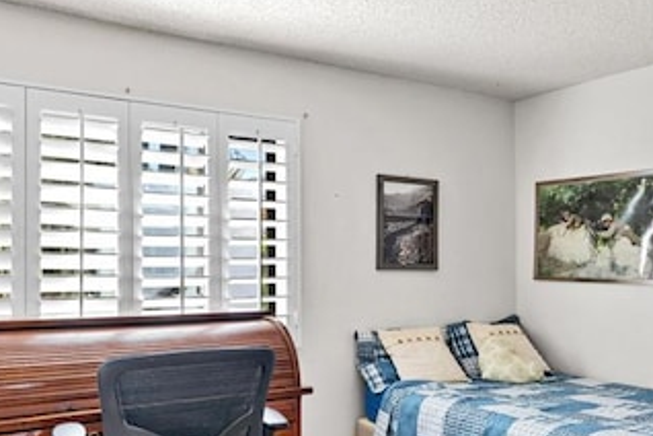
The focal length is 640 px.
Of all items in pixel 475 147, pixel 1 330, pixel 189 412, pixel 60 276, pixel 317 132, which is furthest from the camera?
pixel 475 147

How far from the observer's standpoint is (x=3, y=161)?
9.43 feet

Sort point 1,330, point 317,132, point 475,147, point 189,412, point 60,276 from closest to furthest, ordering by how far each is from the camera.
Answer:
point 189,412
point 1,330
point 60,276
point 317,132
point 475,147

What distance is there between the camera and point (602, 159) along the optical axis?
13.8ft

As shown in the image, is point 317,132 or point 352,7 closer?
point 352,7

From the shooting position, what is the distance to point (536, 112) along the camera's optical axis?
470cm

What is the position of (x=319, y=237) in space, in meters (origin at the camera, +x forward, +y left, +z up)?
(3.85, 0.04, -0.13)

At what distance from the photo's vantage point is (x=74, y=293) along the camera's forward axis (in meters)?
2.99

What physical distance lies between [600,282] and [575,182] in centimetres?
70

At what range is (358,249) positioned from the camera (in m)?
4.00

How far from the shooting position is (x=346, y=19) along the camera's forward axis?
3.27m

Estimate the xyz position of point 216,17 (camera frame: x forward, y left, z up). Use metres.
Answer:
(3.21, 0.54, 0.97)

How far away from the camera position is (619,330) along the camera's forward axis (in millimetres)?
4008

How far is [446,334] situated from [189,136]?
2.11 m

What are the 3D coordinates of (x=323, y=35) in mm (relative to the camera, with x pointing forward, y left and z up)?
(3490, 17, 952)

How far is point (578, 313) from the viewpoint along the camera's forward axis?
4.27 m

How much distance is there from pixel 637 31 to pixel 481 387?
2.09 m

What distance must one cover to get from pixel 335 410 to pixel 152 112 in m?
2.03

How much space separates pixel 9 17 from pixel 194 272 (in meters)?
1.46

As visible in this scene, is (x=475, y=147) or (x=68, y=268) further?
(x=475, y=147)

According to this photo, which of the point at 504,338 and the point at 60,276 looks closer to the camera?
the point at 60,276

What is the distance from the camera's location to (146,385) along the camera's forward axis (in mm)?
1880

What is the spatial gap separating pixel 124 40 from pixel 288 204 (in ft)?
3.96
